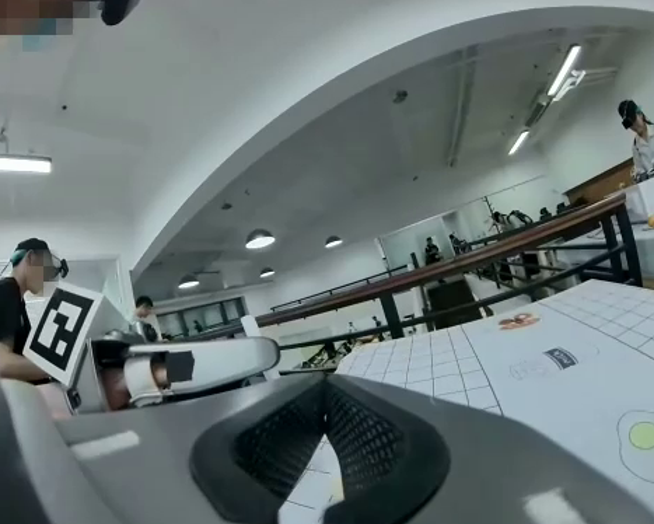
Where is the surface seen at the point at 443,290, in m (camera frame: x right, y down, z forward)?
(2.542, 0.614, 4.215)

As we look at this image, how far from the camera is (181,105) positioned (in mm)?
1472

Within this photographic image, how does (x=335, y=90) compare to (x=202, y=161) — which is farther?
(x=202, y=161)

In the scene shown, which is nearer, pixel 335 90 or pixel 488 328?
pixel 488 328

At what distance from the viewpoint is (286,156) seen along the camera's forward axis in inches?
111.43

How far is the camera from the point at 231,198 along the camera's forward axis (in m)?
3.274

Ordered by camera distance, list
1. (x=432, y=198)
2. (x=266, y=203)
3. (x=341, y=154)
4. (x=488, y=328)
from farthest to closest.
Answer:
(x=432, y=198), (x=266, y=203), (x=341, y=154), (x=488, y=328)

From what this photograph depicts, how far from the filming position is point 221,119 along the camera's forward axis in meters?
1.242

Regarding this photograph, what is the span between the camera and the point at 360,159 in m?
3.448

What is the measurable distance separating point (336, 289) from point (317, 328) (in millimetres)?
1446

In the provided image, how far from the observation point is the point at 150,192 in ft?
5.870

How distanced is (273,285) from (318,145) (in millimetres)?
4217

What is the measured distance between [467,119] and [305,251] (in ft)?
15.094

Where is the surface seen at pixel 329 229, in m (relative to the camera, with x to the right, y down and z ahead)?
(0.074, -0.864, 5.445)

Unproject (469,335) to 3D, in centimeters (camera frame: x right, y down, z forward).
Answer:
(42.8, 21.7, 53.5)

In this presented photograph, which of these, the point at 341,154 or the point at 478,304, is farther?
the point at 341,154

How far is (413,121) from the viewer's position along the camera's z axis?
279.2cm

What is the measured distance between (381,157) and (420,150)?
2.766 ft

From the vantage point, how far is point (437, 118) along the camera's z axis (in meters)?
2.805

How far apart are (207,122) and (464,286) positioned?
5.106 meters

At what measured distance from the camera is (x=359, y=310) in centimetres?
544.7

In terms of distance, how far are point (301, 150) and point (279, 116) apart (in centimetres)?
195.2

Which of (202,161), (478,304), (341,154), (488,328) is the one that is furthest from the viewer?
(341,154)
